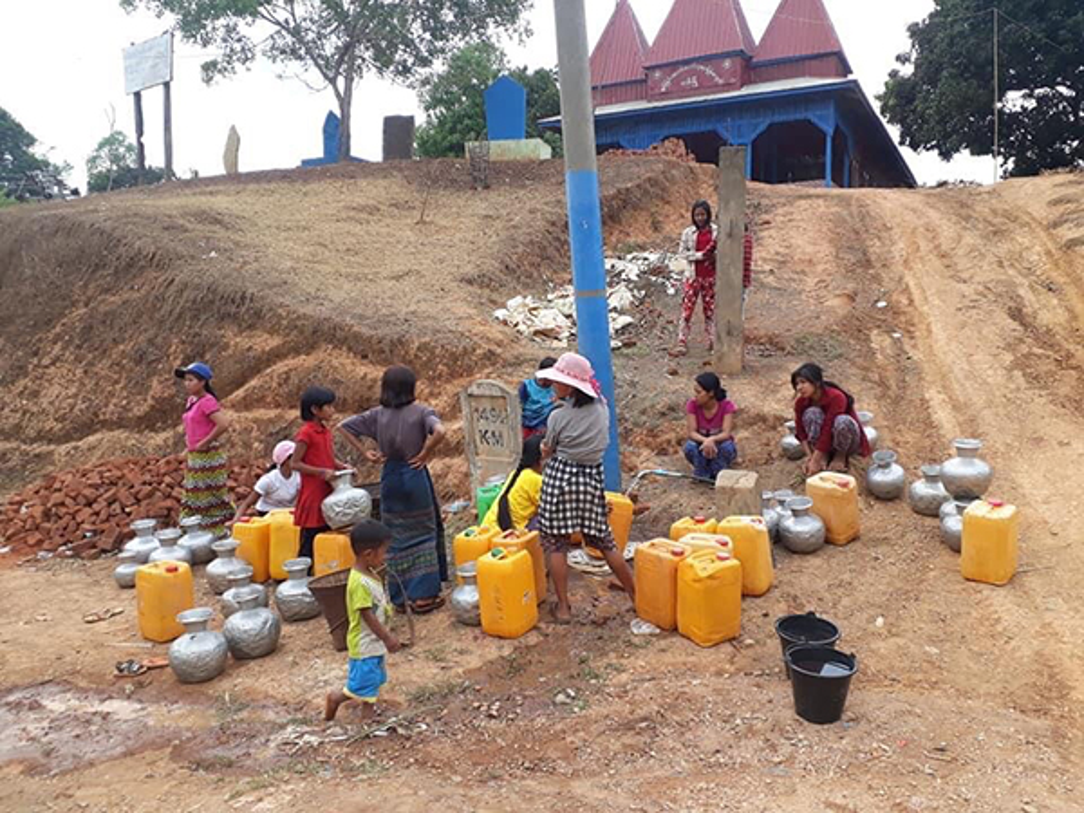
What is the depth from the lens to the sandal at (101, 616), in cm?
585.2
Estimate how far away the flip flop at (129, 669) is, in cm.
480.5
